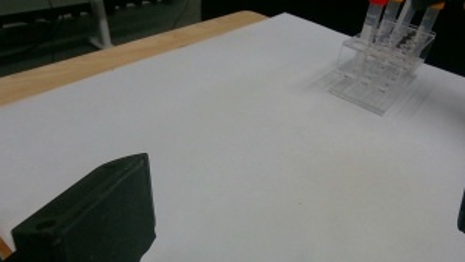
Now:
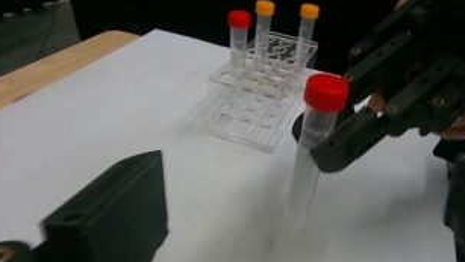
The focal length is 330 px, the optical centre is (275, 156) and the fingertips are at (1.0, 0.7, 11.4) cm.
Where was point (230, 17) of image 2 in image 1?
out of view
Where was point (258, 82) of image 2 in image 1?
[383, 51]
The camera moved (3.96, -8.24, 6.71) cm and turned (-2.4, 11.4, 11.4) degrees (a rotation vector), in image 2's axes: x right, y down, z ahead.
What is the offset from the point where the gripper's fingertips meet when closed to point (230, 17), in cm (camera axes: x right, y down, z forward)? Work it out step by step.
Same point in image 1: out of view, so can't triangulate
Estimated depth ≈ 32.3 cm
Right of the camera = (x − centre x) × depth / focal length = (230 − 275) × 32.3 / 330 = -4.4 cm
Down from the camera = (y − centre y) × depth / focal length = (17 − 156) × 32.3 / 330 = -13.6 cm
From the fingertips = (right, down, depth) − fingertips = (-4.4, -13.6, 32.3) − (1.0, 0.7, 11.4) = (-5.4, -14.3, 20.9) cm
If I closed now, would that point be between the fingertips? no
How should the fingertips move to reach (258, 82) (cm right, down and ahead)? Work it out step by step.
Same point in image 1: (383, 51)
Lens distortion: small
Without the rotation = (383, 51) rotated by (2.4, -11.4, -11.4) degrees = (292, 27)
Shift in y = 27 − 82 = -55 px
Pixels from centre = 27 − 156 = -129 px
Depth = (focal length × move down − pixels from centre × move ahead) / shift = (330 × (-8.24) − (-129) × 6.71) / (-55) = (-2719.2 − (-865.59)) / (-55) = -1853.61 / (-55) = 33.7 cm
Right of the camera = (x − centre x) × depth / focal length = (258 − 275) × 33.7 / 330 = -1.7 cm
Down from the camera = (y − centre y) × depth / focal length = (82 − 156) × 33.7 / 330 = -7.6 cm
From the fingertips = (right, down, depth) − fingertips = (-1.7, -7.6, 33.7) − (1.0, 0.7, 11.4) = (-2.7, -8.3, 22.3) cm
If I closed now, would that point be between the fingertips? no
